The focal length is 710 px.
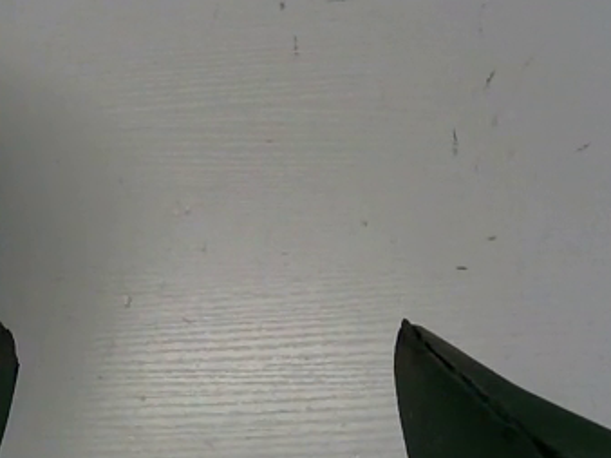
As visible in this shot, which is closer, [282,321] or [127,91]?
[282,321]

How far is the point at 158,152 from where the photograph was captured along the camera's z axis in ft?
1.247

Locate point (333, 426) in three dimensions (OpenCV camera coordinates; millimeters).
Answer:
(12, 90, 324)

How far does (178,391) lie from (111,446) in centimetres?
4.0

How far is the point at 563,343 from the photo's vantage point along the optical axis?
0.338m

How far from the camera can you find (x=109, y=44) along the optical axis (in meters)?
0.408

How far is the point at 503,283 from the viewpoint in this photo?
0.350 metres

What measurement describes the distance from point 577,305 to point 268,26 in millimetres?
222

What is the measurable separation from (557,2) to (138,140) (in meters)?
0.245

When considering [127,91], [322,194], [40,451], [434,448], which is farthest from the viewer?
[127,91]

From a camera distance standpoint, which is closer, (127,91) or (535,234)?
(535,234)

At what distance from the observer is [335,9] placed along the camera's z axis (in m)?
0.414

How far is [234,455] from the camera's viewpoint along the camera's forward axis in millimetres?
318

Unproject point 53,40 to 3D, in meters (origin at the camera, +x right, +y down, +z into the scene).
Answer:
(-0.149, -0.111, 0.410)

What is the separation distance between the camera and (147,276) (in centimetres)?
35.3

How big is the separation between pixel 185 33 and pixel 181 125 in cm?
6.1

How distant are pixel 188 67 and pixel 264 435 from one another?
8.15 inches

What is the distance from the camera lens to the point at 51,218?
0.366 meters

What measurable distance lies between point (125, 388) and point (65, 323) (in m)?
0.047

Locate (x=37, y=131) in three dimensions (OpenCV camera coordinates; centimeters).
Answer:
(-15.1, -5.5, 38.6)

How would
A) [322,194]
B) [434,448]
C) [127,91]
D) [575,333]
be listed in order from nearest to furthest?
[434,448] < [575,333] < [322,194] < [127,91]

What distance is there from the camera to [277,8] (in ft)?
1.362

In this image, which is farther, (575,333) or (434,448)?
(575,333)
